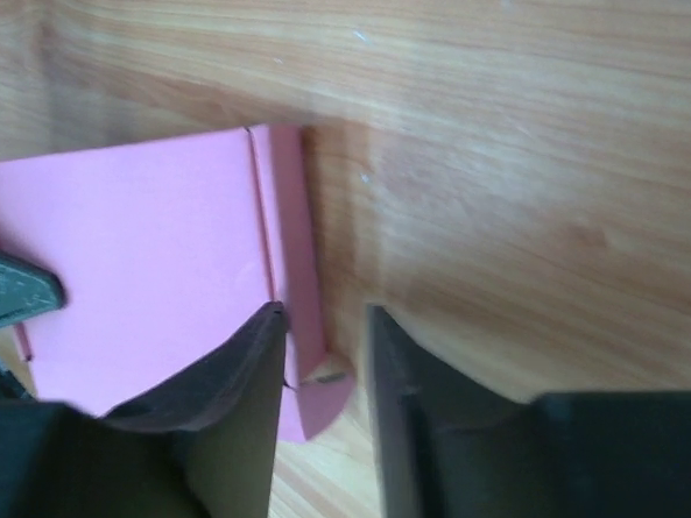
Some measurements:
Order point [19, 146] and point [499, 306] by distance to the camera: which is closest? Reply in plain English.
Comparing point [19, 146] with point [499, 306], the nearer to the camera is point [499, 306].

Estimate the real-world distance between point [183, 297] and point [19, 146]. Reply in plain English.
The estimated distance from point [19, 146] to point [183, 297] is 221 mm.

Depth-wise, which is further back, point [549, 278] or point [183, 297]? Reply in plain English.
Given point [549, 278] and point [183, 297], the farther one from the lens is point [183, 297].

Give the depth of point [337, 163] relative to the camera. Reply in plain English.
The distance between the lens and point [337, 163] is 157 mm.

